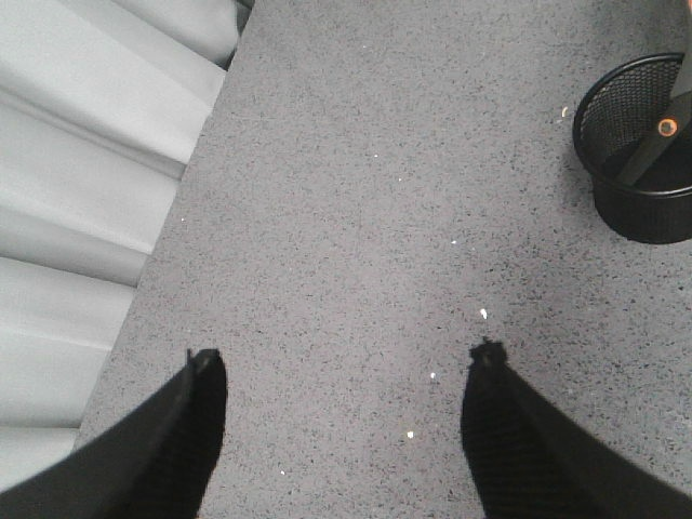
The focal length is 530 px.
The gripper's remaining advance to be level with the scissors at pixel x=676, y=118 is 22.2 centimetres.
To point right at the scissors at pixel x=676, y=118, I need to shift 19.8 centimetres right and 2.7 centimetres up.
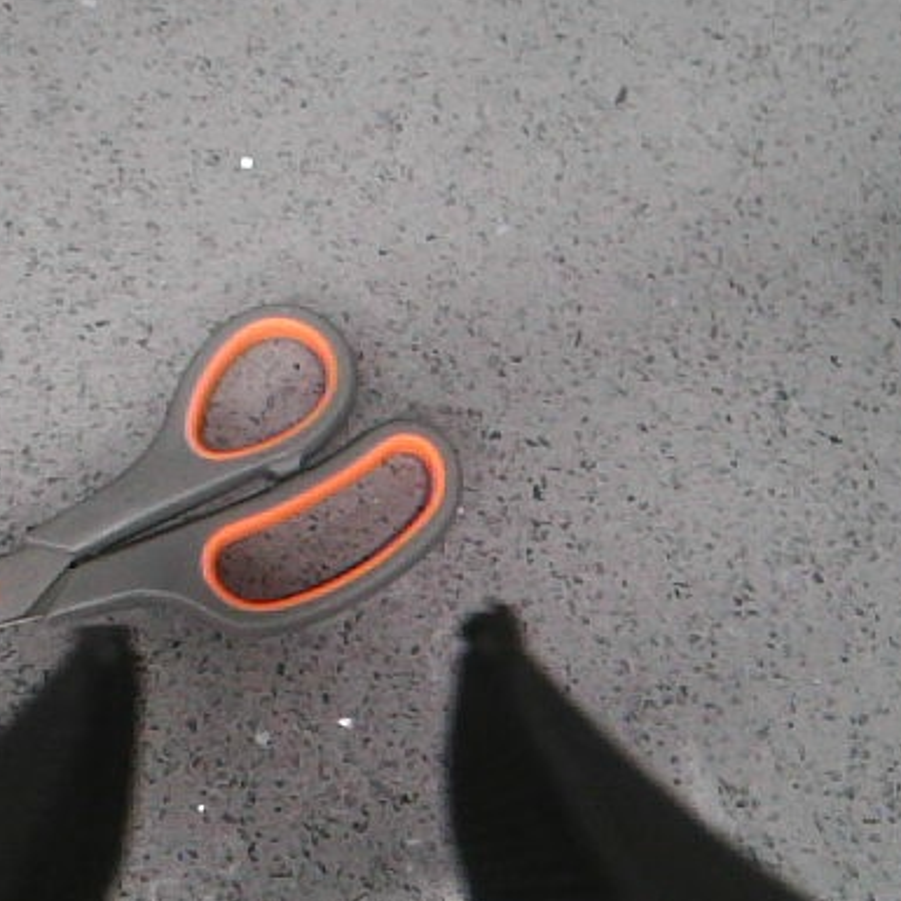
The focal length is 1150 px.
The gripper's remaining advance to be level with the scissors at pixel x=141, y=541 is 14.9 centimetres.
